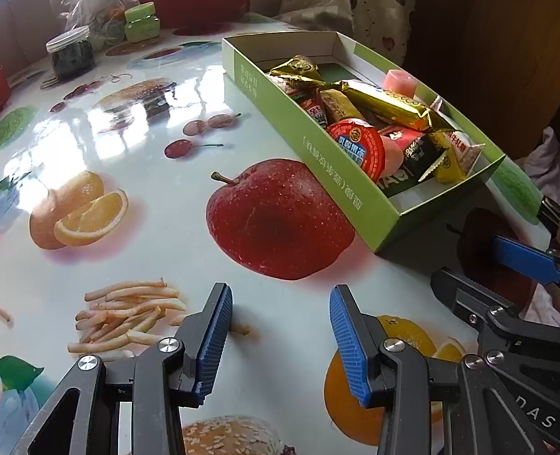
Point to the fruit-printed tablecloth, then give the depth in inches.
(136, 153), 7.1 inches
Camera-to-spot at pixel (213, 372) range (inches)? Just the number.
3.2
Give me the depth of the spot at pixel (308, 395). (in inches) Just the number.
4.2
